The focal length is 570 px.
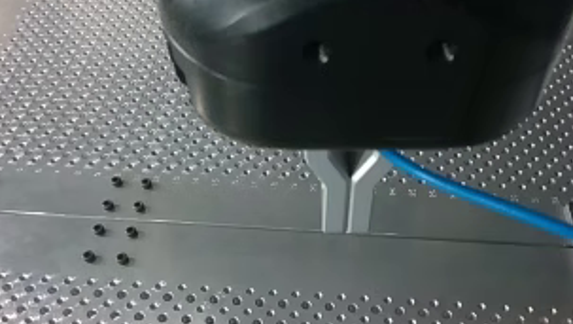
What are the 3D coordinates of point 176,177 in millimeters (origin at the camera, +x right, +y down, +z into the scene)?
(-111, 16, 587)

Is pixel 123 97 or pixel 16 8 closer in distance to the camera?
pixel 123 97

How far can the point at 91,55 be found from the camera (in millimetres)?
725

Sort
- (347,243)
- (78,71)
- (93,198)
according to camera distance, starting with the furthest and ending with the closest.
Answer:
1. (78,71)
2. (93,198)
3. (347,243)

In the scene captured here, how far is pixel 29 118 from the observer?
2.126 feet

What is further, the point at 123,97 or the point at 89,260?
the point at 123,97

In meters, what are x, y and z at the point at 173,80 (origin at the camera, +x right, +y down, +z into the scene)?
(-0.134, -0.096, 0.693)

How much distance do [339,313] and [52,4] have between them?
0.590 m

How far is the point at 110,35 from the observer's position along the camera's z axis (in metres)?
0.756

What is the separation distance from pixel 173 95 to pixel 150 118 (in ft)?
0.141

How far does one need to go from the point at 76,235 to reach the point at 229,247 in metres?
0.143

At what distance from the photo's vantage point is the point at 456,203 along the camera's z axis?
562mm

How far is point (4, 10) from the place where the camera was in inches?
31.15

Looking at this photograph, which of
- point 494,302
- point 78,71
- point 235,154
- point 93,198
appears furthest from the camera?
point 78,71

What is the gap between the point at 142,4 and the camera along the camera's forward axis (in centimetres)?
80.1

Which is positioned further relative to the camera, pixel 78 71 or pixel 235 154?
pixel 78 71

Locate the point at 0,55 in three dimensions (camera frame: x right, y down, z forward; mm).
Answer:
(-348, -128, 725)

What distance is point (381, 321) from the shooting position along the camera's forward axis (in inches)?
18.68

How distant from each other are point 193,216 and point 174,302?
93mm

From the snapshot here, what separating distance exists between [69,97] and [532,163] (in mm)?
516

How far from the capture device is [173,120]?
646 mm

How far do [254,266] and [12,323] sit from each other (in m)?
0.206

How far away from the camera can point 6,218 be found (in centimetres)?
55.3
